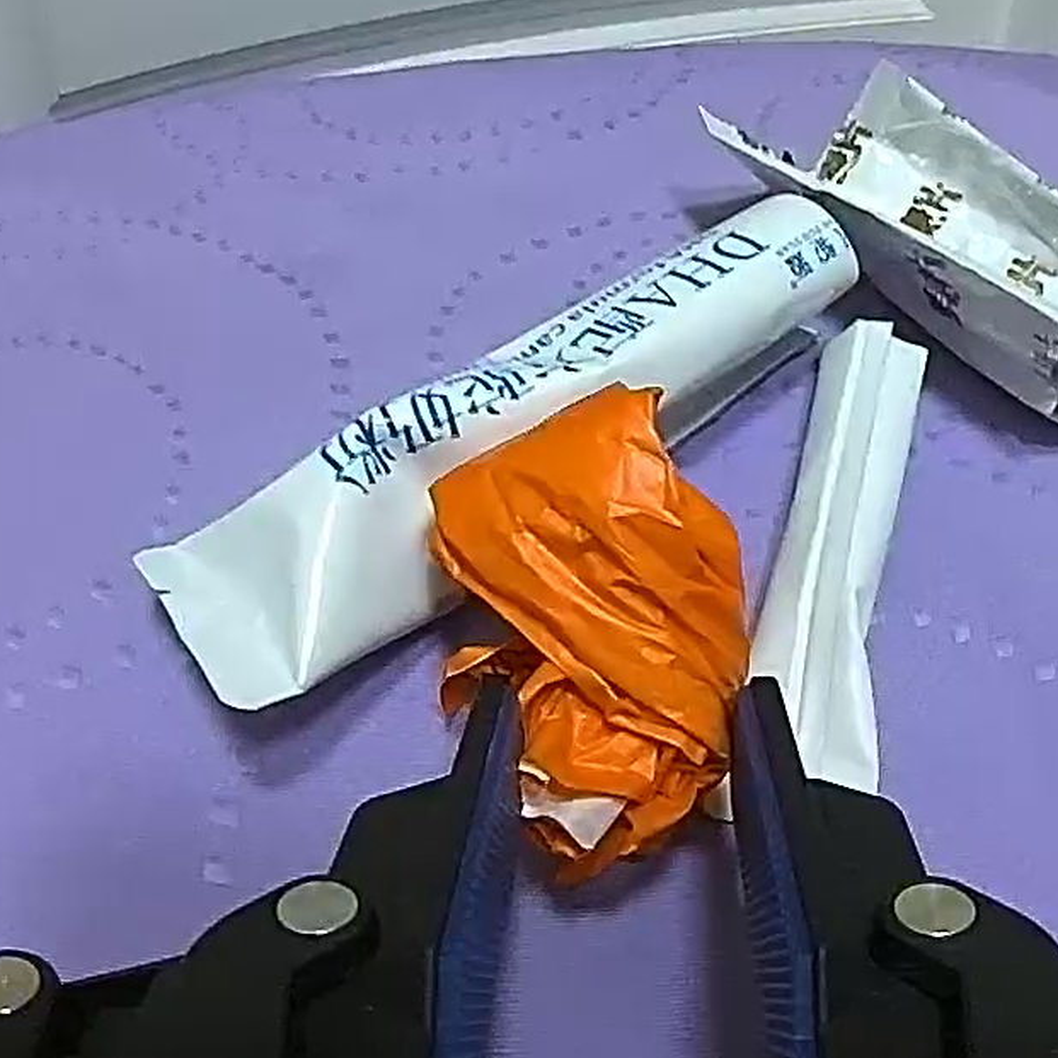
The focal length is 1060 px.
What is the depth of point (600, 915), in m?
0.129
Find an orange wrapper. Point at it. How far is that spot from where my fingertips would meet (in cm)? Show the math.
Where the fingertips would meet: pixel (634, 731), depth ≈ 13.1 cm
Orange wrapper: pixel (614, 571), depth ≈ 12.8 cm
Forward = object depth − fingertip depth = 12.8 − 13.1 = -0.3 cm
Right of the fingertips ≈ -0.2 cm
Down from the fingertips ≈ -2.1 cm
Straight-line distance = √(forward² + right² + down²) = √((-0.3)² + (-0.2)² + (-2.1)²) = 2.1 cm
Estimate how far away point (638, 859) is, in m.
0.135
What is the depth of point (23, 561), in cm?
16.6
